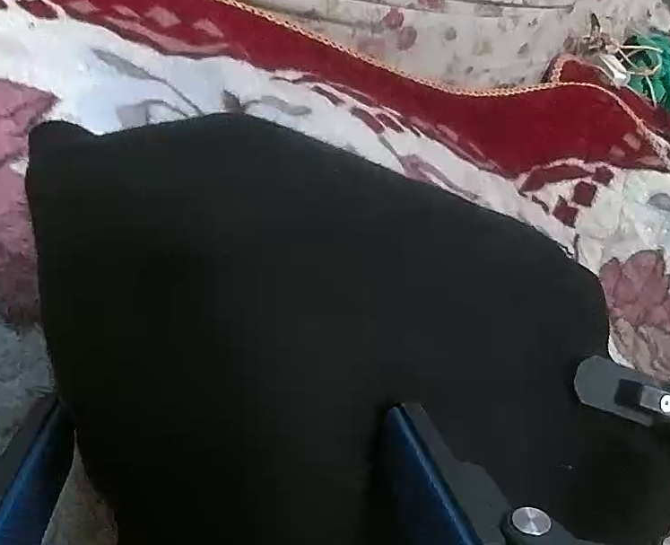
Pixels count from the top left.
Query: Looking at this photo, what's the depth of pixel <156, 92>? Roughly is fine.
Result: 9 inches
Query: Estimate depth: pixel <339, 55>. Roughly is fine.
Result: 17 inches
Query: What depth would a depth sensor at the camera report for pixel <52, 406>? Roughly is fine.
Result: 4 inches
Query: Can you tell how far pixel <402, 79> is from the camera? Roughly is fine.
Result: 19 inches
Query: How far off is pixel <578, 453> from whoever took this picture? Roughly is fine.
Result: 7 inches
